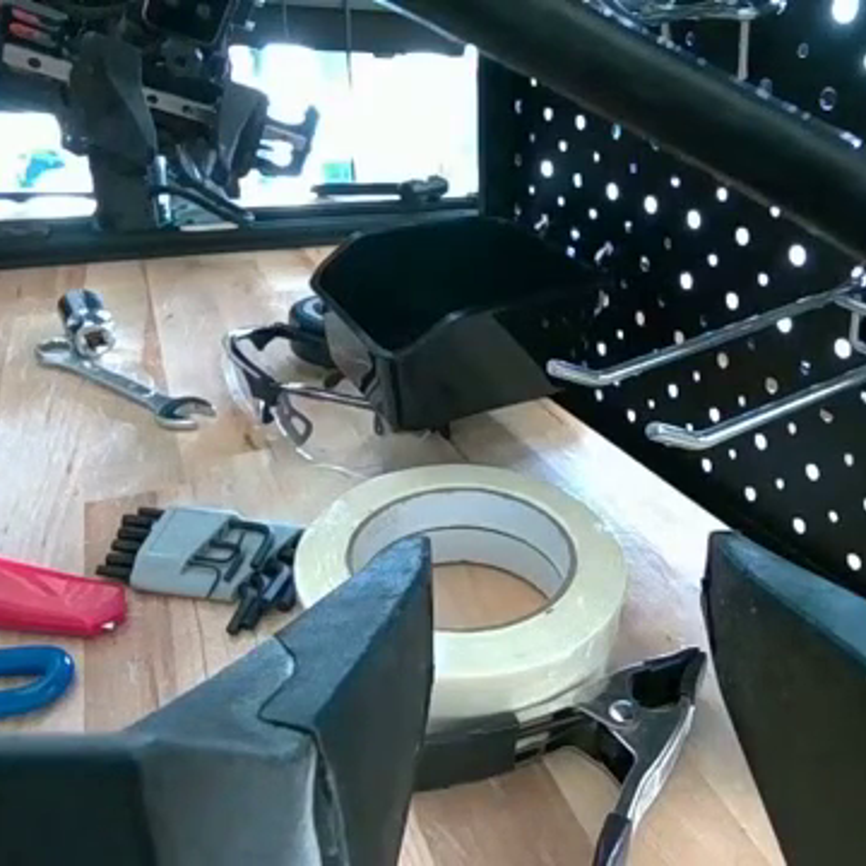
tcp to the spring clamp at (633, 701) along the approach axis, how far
11.4 centimetres
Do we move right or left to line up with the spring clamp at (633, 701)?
right
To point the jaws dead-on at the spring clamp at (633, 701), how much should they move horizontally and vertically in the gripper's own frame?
3.2 centimetres right, 11.6 centimetres down
